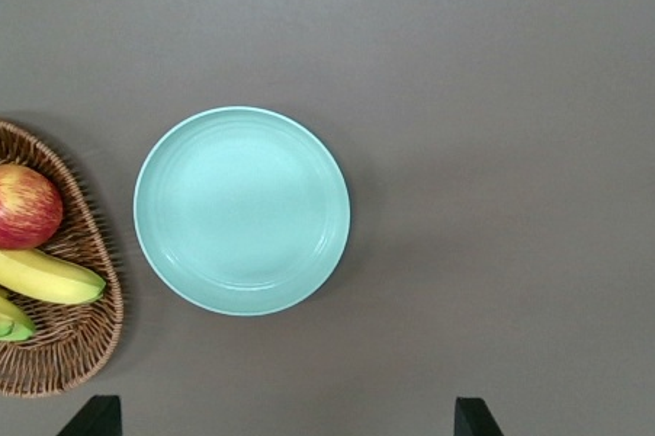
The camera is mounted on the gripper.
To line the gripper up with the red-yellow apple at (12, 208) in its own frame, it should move 0.25 m to the left and 0.03 m up.
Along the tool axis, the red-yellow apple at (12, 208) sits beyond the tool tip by 0.30 m.
